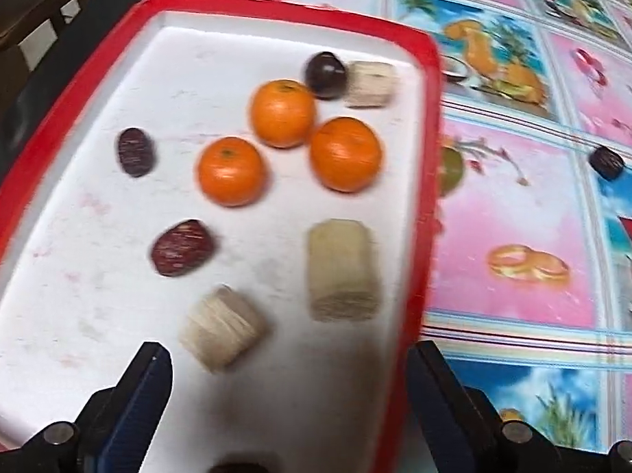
Input: How wide is the dark date near (184,248), for grasping purposes?
Output: About 2.1 centimeters
Input: Give the depth of the green fruit near (451,164) relative to the camera.
Output: About 20.8 centimeters
Input: Work out how far the dark date near (184,248) is from the camera's viewpoint.
Output: About 18.1 centimeters
Input: length the dark date near (184,248) please
Output: About 2.9 centimeters
